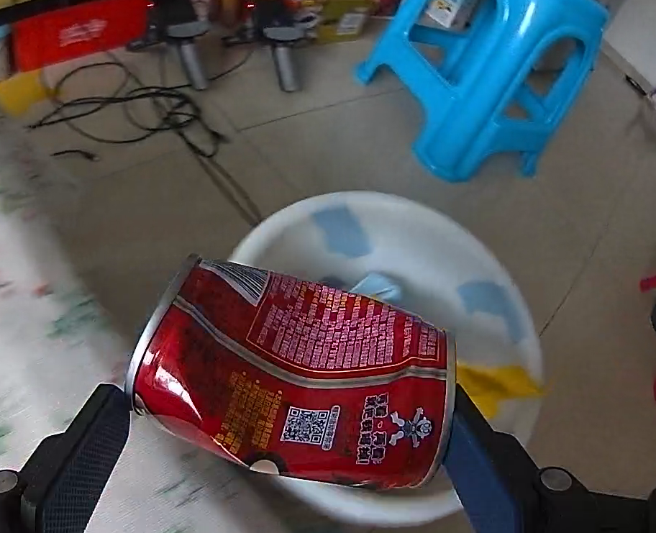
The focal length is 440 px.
- nearer item, point (347, 270) vs point (507, 81): point (347, 270)
- range to point (375, 174): 788 mm
- lens-to-point (465, 201) distance: 852 mm
- more remote of point (96, 188) and point (278, 292): point (96, 188)
